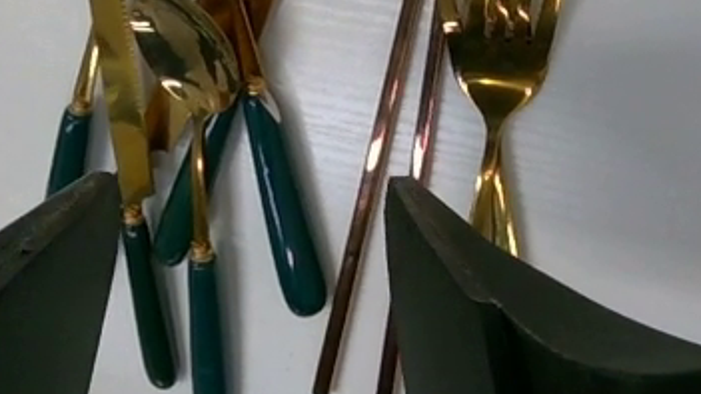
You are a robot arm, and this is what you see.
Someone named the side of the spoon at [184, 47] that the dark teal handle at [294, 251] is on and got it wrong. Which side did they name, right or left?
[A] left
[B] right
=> A
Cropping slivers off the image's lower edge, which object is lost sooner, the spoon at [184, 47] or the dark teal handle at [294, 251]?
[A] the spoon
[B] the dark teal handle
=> B
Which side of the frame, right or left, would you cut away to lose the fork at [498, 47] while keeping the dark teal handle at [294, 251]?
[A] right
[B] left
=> A
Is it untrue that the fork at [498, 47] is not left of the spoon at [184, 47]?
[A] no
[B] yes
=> A
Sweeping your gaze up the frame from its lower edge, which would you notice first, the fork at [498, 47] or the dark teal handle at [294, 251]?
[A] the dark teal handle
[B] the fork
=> A
